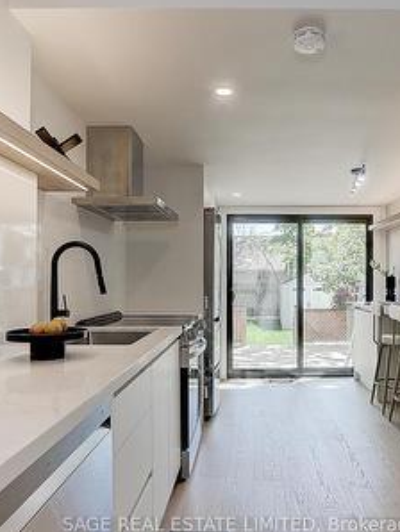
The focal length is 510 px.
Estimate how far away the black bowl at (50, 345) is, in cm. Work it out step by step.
Endpoints: (5, 339), (84, 336)
Actual span ≈ 29.2 cm
Apparent span = √((84 - 5)² + (339 - 336)²) = 79 px
Depth = focal length × actual span / apparent span = 510 × 29.2 / 79 = 188.5 cm
